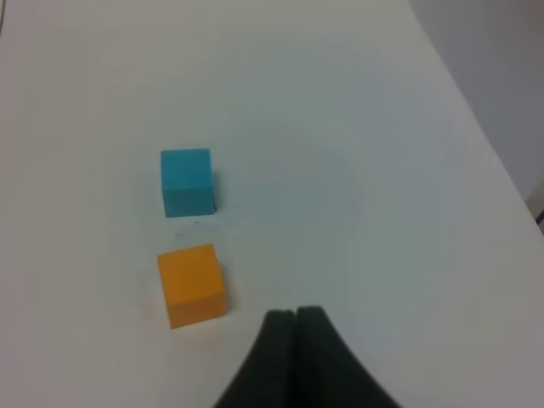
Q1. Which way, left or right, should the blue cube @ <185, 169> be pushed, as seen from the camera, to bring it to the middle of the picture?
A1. right

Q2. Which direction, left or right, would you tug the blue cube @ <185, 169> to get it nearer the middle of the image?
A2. right

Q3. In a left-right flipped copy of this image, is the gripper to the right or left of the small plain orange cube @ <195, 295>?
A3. left

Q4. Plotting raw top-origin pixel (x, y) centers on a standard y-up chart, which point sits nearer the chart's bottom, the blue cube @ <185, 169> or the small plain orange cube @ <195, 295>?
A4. the blue cube

